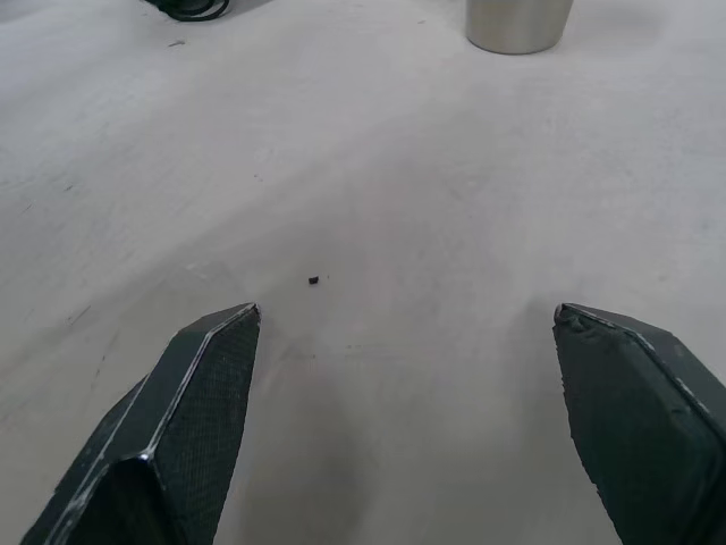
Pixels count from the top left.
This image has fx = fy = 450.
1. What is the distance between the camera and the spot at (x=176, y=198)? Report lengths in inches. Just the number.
5.8
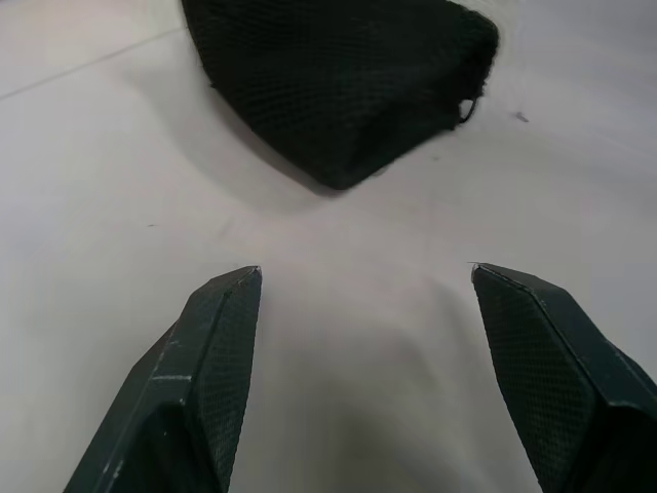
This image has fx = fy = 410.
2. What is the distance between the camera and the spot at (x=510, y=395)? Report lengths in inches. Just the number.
3.2
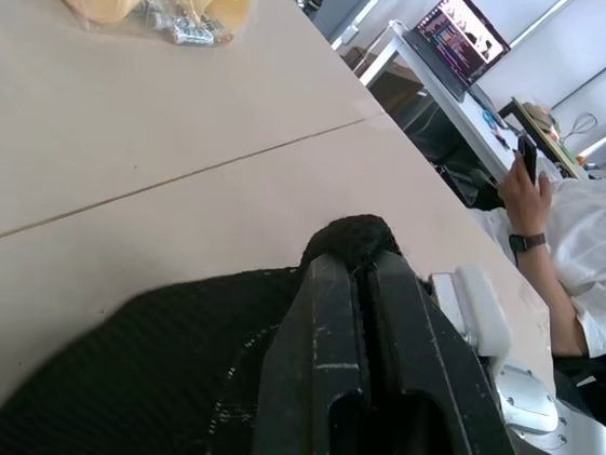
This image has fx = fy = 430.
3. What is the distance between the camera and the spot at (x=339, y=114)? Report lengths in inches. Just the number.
19.7
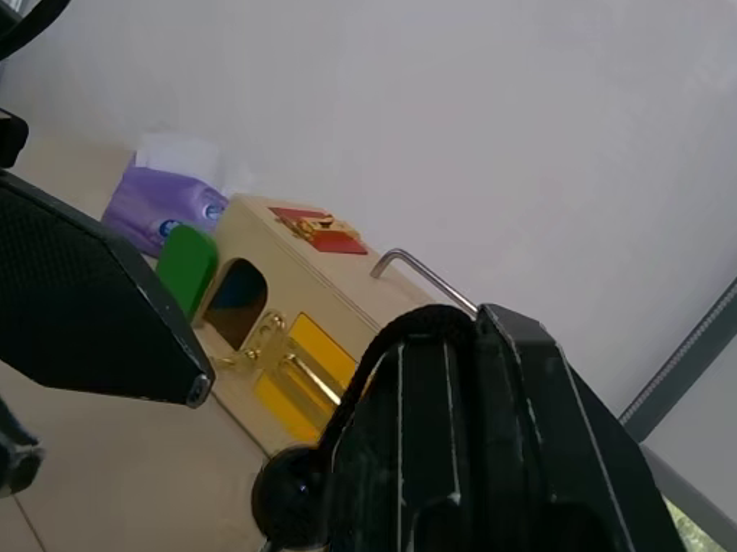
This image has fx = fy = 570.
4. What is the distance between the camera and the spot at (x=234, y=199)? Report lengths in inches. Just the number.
16.2
